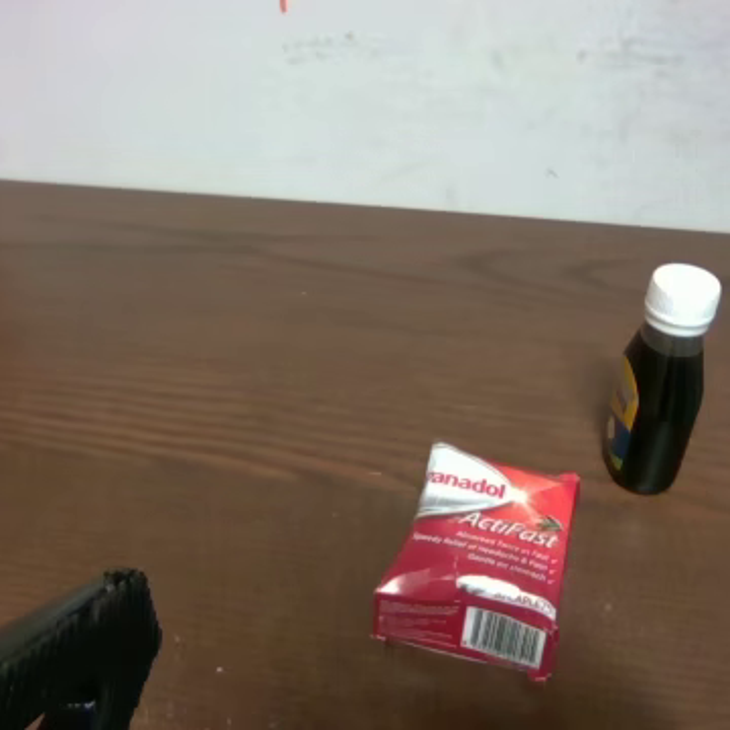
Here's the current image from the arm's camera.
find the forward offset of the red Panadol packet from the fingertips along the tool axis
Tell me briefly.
Estimated 10.9 centimeters.
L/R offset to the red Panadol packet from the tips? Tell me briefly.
Probably 0.7 centimeters to the right.
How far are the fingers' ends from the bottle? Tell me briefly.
It measures 21.9 centimeters.
